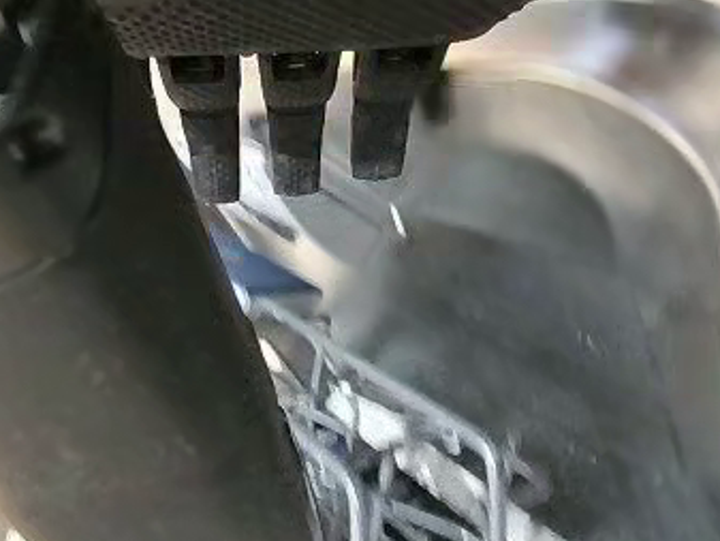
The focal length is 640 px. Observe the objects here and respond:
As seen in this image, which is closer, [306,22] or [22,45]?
[22,45]

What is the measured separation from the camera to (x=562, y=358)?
24.3 cm

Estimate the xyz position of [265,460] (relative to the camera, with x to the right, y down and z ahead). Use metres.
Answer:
(-0.011, 0.023, 0.076)

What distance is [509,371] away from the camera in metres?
0.263

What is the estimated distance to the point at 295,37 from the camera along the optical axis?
0.079m

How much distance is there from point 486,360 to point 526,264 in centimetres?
5.6

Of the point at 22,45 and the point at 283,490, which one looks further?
the point at 283,490

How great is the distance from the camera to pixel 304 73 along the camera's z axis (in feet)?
0.423

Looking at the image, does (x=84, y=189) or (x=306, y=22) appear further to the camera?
(x=306, y=22)

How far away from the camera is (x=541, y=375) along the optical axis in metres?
0.255

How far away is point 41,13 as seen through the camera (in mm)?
48

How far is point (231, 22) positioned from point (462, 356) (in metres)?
0.216

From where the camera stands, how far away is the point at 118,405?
5.9 centimetres

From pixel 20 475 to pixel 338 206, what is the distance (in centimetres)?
21.1

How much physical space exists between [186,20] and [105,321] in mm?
38

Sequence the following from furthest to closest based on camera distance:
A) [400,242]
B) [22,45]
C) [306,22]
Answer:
[400,242], [306,22], [22,45]

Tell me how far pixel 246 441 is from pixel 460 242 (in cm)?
17.3

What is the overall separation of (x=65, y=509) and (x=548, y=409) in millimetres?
225

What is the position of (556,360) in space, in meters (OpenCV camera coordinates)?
(0.069, 0.033, 0.246)

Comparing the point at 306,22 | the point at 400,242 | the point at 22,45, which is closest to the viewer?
the point at 22,45

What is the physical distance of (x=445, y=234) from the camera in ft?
0.784

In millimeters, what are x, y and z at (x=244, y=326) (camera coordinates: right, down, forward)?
(-13, 7, 74)

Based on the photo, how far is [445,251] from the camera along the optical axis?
0.801 feet
